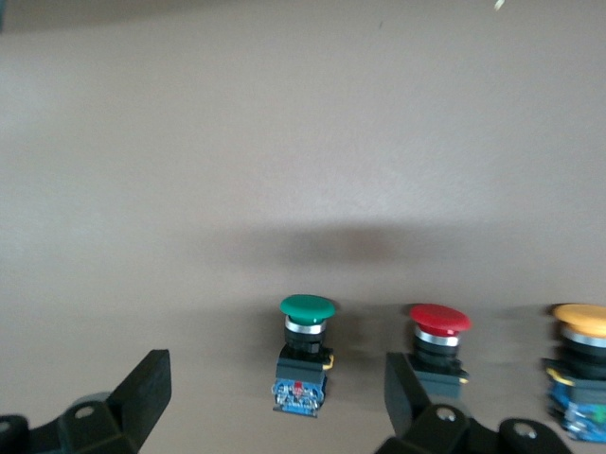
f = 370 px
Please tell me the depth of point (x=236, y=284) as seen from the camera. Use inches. ~11.3 inches
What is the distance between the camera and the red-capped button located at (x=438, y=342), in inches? ~9.3 inches
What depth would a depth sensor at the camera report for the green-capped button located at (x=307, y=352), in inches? ~10.0 inches
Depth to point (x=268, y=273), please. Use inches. ~11.1 inches
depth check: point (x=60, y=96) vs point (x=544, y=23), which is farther Point (x=60, y=96)
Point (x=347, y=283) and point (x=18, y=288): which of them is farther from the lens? Point (x=18, y=288)
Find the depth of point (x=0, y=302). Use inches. ~12.7 inches
